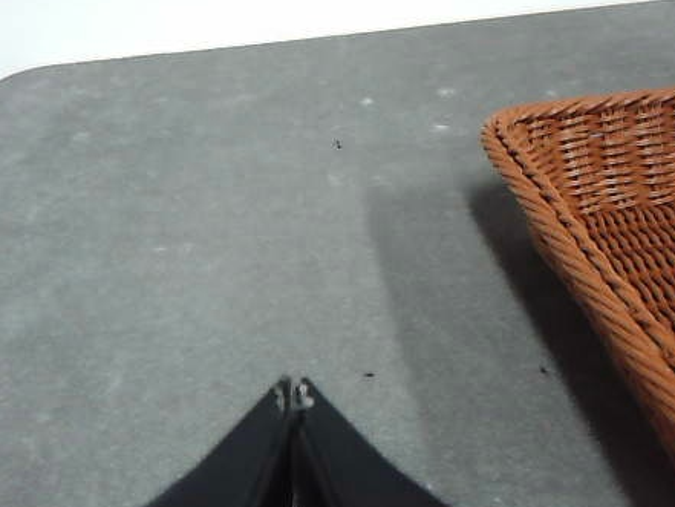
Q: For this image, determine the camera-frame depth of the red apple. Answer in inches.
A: Red apple not found
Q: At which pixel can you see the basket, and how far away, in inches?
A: (649, 245), 14.0 in
